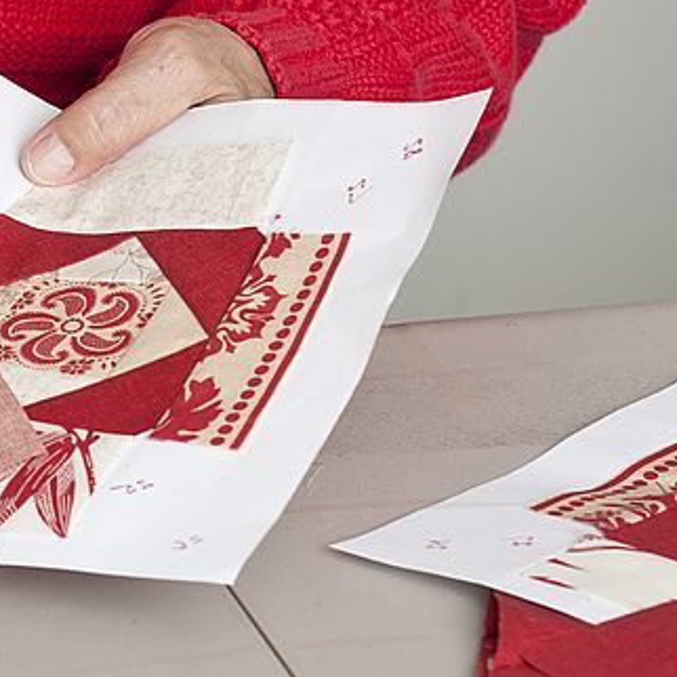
what length is the cream colored fabric patch at x=165, y=190
Answer in a sentence.
The estimate for the length of the cream colored fabric patch at x=165, y=190 is 0.11m.
How much distance separates the camera from the cream colored fabric patch at x=165, y=190? Answer in a sentence.
The depth of the cream colored fabric patch at x=165, y=190 is 1.29m.
Not the length, the width: how wide is the cream colored fabric patch at x=165, y=190? Answer in a sentence.
For the cream colored fabric patch at x=165, y=190, the width is 0.03m.
